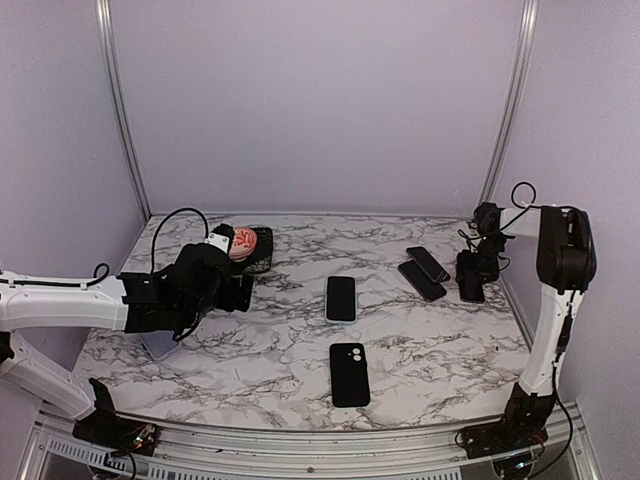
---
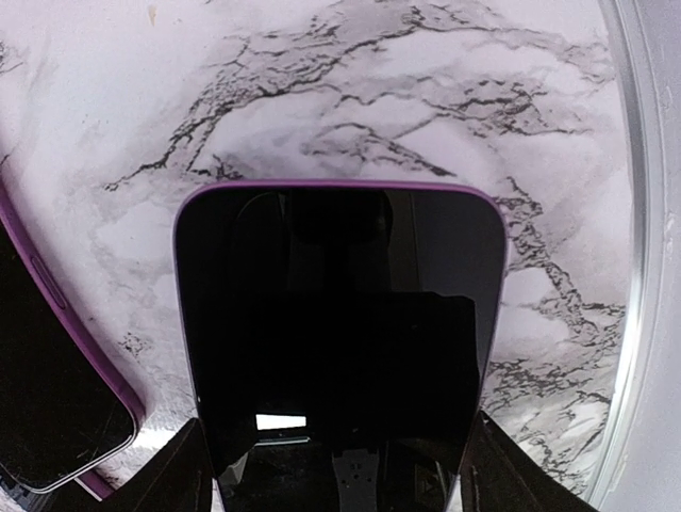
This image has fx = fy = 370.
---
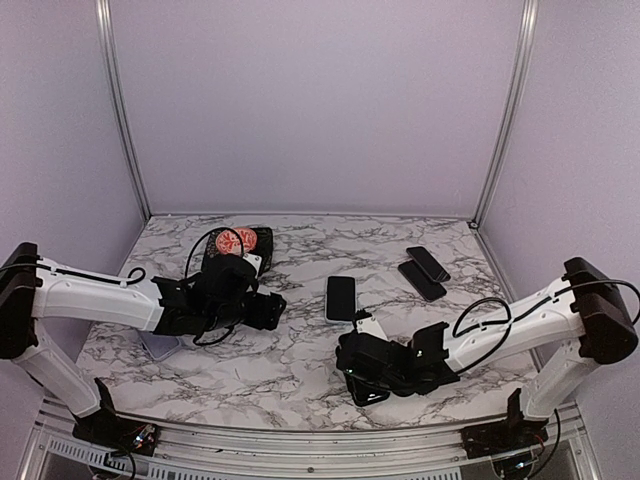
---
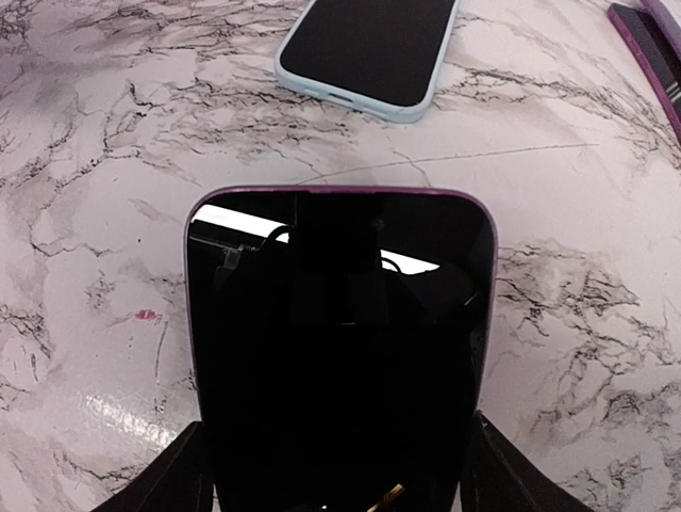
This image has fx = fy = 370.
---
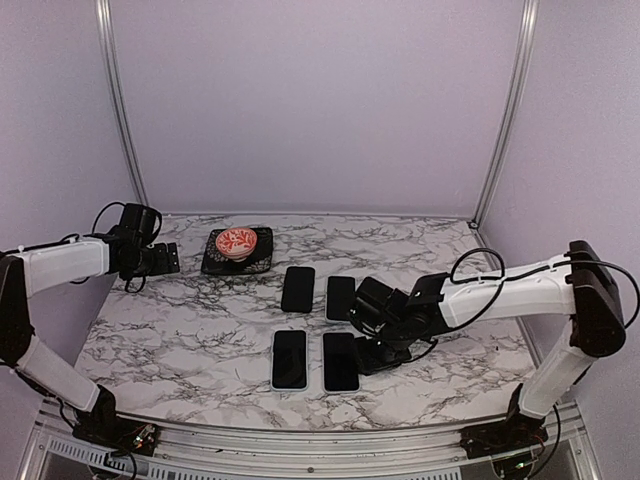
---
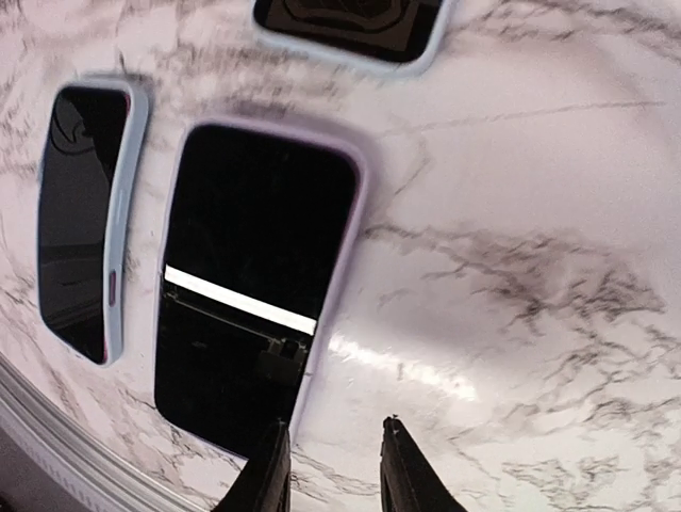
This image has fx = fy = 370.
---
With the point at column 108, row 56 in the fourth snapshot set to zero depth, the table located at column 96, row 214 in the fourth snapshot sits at -2.7 centimeters.
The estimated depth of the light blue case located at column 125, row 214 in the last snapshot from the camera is 15.6 centimeters.
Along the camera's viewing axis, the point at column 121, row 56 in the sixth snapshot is 15.1 centimeters out.
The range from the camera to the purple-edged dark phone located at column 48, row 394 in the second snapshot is 8.0 centimeters.
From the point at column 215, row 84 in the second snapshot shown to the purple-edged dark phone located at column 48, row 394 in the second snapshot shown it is 9.8 centimeters.
